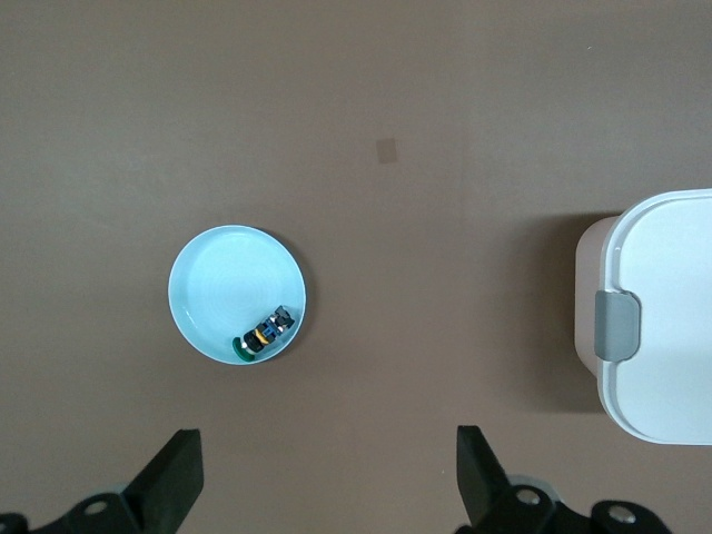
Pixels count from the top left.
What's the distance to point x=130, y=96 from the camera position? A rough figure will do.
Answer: That's 56 centimetres.
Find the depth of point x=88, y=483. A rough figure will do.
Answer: Around 64 centimetres.
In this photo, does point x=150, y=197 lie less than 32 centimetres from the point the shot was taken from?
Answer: no
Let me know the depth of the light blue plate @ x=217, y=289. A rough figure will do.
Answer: 58 centimetres or so.
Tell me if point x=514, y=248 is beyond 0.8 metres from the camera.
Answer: no
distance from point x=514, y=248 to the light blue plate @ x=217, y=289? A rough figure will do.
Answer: My estimate is 39 centimetres.
